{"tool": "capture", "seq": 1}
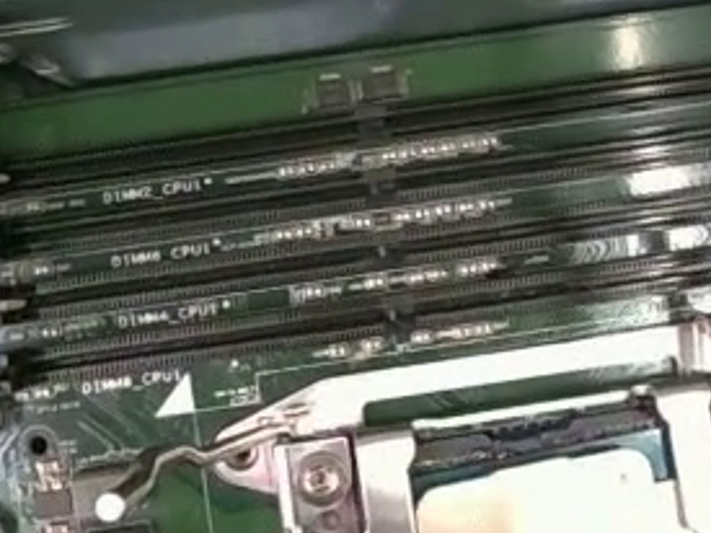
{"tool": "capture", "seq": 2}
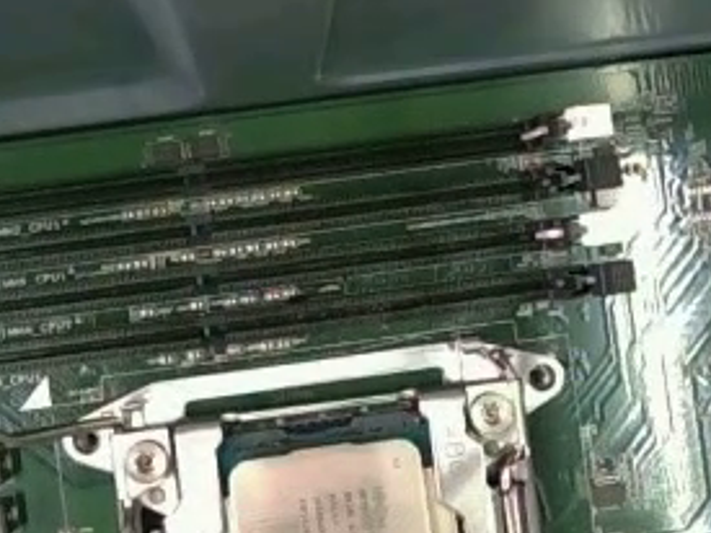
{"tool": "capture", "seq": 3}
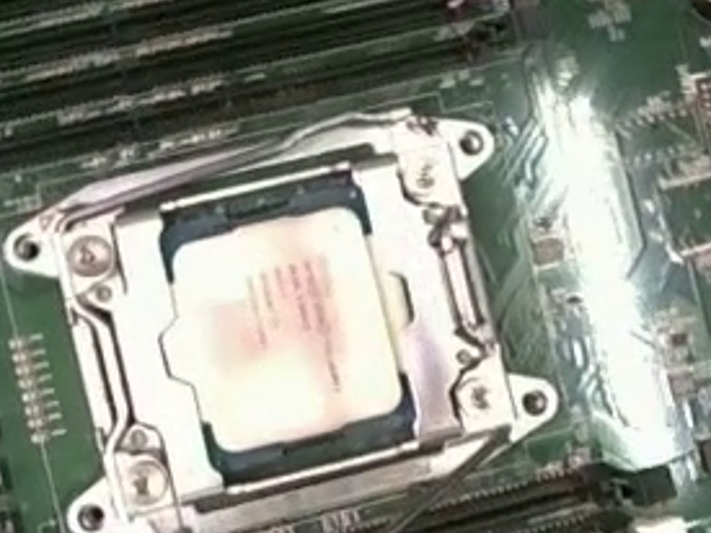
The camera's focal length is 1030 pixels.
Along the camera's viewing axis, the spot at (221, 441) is 0.20 m out.
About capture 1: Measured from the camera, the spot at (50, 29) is 0.15 m away.
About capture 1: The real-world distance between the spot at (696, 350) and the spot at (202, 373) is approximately 0.08 m.
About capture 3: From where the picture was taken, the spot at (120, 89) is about 0.21 m away.
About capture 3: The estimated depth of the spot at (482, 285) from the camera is 0.21 m.
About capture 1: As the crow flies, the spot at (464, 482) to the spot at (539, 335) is 0.03 m.
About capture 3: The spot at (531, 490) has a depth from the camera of 0.21 m.
